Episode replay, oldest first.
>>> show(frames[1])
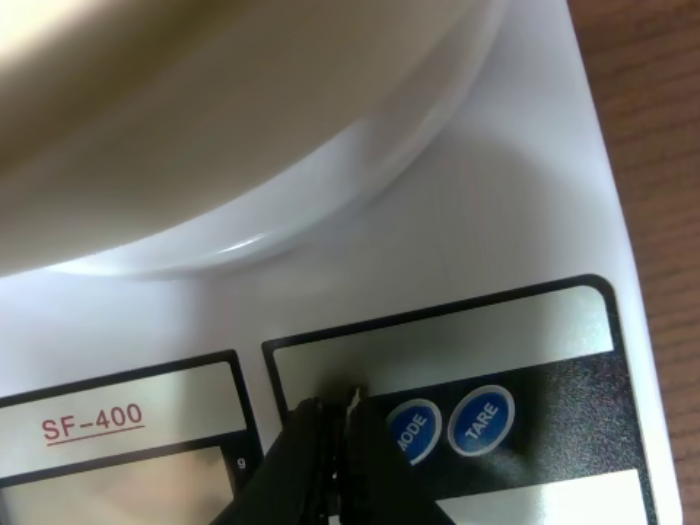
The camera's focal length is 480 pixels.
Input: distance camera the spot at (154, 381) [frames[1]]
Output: 10 cm
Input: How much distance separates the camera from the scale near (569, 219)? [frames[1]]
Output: 9 cm
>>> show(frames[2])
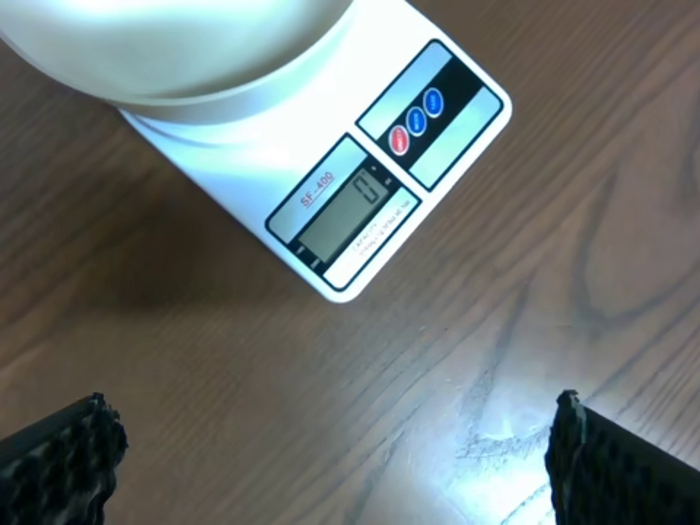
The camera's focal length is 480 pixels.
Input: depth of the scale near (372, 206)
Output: 25 cm
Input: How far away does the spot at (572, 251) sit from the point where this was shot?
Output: 27 cm
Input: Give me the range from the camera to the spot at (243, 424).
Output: 26 cm
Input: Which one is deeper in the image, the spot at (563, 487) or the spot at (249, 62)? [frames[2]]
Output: the spot at (249, 62)
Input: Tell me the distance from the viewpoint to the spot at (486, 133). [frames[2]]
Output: 26 cm
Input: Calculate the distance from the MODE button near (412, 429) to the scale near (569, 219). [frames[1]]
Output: 5 cm
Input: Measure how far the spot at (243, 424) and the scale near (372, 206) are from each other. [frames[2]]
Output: 14 cm
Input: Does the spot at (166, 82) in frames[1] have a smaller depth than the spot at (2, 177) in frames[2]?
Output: yes
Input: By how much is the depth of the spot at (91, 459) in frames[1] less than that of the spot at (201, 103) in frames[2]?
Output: 7 cm
